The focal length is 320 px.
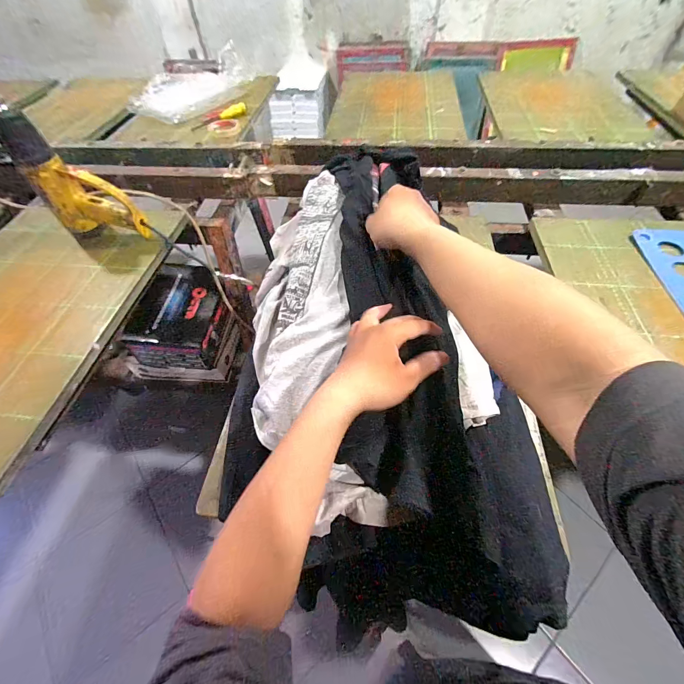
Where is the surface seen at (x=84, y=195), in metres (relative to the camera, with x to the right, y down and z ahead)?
(-0.485, -0.276, 0.608)

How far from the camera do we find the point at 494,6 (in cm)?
190.4

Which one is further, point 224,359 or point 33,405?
point 224,359

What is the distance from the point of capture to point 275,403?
34.0 centimetres

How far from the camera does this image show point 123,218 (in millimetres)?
622

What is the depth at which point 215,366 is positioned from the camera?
1074mm

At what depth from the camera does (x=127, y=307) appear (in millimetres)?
584

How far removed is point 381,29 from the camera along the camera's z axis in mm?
2035

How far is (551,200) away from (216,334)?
3.208 ft

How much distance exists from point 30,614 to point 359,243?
167.9 centimetres

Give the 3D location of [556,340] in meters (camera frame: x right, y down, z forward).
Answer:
(0.134, -0.001, 0.202)

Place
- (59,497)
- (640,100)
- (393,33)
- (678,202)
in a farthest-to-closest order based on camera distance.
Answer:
1. (393,33)
2. (59,497)
3. (640,100)
4. (678,202)

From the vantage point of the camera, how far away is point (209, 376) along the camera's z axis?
1168mm

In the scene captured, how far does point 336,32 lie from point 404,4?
16.94 inches

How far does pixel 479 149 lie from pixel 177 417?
4.616ft

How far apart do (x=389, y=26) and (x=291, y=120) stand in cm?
81.5

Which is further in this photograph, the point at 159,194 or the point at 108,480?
the point at 108,480

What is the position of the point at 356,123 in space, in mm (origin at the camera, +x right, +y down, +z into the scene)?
(42, -646, 953)

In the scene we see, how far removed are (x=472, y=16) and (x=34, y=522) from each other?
3.33m

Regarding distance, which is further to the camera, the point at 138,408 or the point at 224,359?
the point at 138,408

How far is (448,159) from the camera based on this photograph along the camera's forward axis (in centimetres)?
76.7

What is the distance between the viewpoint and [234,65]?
1057 mm

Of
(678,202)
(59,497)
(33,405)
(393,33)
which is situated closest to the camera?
(33,405)
